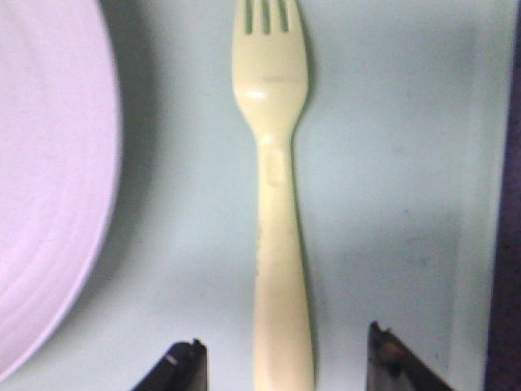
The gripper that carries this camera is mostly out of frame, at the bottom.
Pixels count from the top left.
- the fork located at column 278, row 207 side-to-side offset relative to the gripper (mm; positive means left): +2
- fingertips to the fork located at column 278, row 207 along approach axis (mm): 78
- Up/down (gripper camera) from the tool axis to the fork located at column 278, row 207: up
